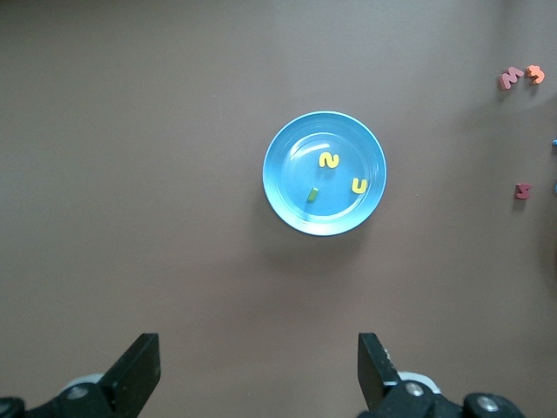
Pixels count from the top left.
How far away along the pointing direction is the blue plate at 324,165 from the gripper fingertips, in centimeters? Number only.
39.8
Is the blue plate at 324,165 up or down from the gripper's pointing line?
up
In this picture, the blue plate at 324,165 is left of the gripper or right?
right
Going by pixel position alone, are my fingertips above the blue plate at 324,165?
no
